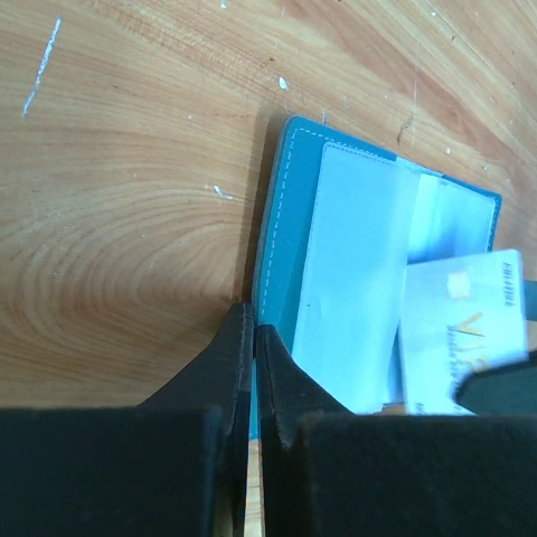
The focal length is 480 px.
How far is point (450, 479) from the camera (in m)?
0.03
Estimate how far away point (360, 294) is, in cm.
17.8
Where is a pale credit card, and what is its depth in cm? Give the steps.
Position in the image: (463, 322)
Edge pixels: (398, 336), (526, 329)
Apparent size = sqrt((526 - 398)^2 + (336 - 329)^2) = 128 px
True size ≈ 5.4 cm
Depth = focal length * true size / apparent size = 480 * 5.4 / 128 = 20.2 cm
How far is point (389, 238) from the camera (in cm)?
18.2
